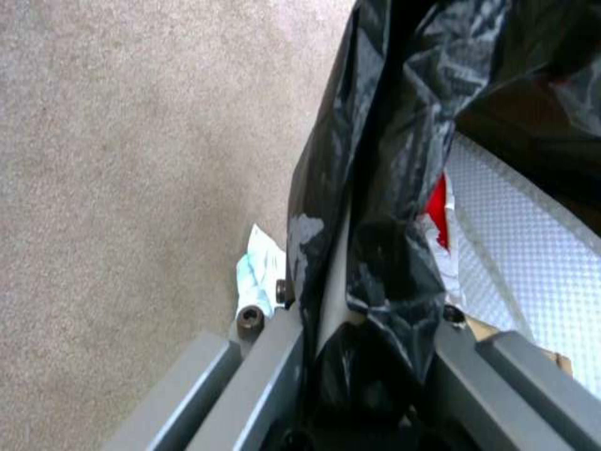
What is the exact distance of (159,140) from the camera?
14.31 inches

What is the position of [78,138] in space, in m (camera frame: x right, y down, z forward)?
(-0.223, -0.064, 0.305)

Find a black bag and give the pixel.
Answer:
(376,188)

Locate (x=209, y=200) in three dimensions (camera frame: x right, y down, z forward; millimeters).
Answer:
(-119, -23, 402)

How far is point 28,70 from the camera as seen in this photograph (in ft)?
0.930

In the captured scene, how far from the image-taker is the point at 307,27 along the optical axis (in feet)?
2.090

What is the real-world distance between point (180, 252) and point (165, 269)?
0.076 ft

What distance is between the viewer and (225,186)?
0.423 m

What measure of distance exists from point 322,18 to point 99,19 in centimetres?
47.0

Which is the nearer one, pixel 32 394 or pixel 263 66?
pixel 32 394

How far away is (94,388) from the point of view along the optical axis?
294 millimetres

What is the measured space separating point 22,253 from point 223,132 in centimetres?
24.3

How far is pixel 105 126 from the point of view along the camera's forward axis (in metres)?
0.324

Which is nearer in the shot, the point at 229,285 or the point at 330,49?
the point at 229,285

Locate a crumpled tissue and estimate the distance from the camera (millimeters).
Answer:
[259, 275], 437 millimeters

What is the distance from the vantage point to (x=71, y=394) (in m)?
0.281

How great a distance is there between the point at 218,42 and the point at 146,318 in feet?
1.005

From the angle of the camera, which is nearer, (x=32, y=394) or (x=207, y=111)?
(x=32, y=394)

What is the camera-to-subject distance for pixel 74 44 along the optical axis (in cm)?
31.4
